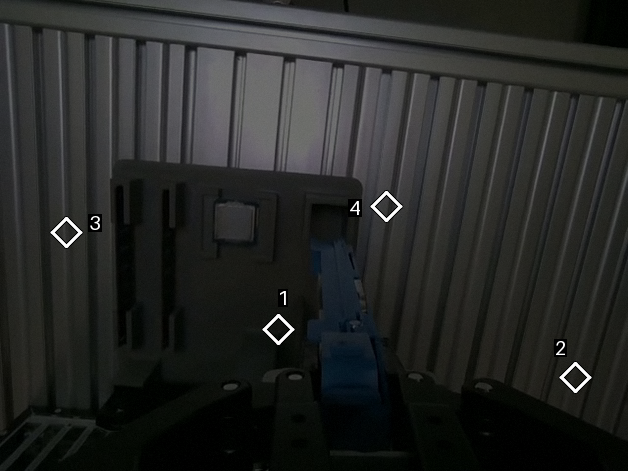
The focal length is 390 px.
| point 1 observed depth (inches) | 13.7 |
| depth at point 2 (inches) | 14.8 |
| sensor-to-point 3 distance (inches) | 13.1 |
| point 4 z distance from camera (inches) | 13.2 |
